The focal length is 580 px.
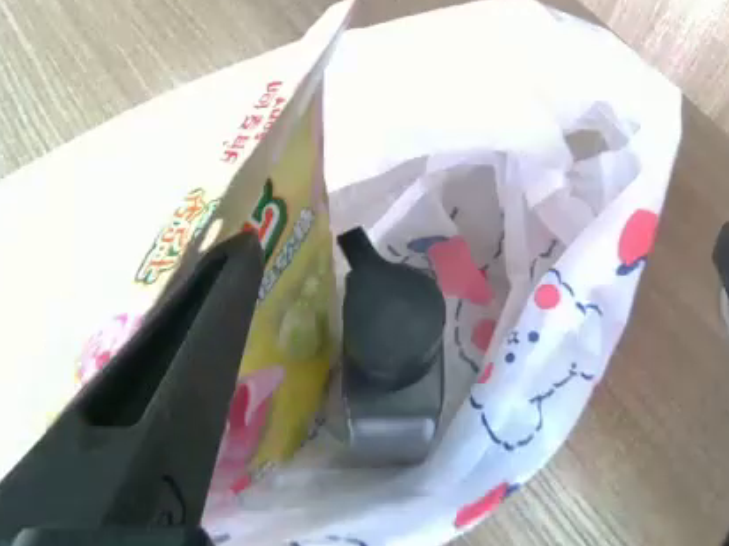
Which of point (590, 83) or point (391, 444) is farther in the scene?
point (590, 83)

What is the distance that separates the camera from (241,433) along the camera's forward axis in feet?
0.786

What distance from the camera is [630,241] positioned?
0.235 m

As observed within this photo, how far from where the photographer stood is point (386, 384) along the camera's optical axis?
211 millimetres

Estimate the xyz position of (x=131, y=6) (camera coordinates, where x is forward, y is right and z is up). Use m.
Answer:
(0.405, -0.153, 0.178)

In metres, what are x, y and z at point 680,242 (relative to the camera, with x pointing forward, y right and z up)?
(0.324, 0.189, 0.018)

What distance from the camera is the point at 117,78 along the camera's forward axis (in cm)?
37.7

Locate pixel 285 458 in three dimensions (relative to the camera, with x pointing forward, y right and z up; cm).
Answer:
(27.6, -3.6, -8.7)

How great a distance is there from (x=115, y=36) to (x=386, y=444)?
12.67 inches

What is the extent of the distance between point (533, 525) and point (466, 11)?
12.25 inches

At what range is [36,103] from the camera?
0.369m

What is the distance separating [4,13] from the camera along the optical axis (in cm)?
40.2

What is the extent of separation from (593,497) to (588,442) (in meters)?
0.026

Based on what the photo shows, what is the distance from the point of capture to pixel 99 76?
1.239 feet

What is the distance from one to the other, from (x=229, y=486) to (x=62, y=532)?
19.3 centimetres

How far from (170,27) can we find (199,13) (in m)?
0.021

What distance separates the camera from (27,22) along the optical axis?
0.399m

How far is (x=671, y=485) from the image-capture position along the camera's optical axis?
0.261m

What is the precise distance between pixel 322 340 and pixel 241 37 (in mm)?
232
